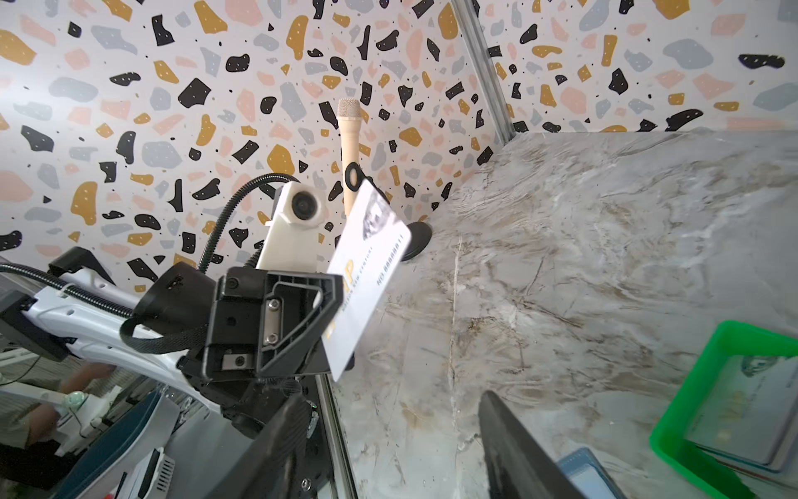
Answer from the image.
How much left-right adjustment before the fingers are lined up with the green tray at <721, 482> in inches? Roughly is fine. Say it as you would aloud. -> right: ten inches
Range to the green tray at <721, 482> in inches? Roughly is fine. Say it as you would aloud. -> eight inches
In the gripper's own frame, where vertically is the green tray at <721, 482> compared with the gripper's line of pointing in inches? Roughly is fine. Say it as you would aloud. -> down: six inches
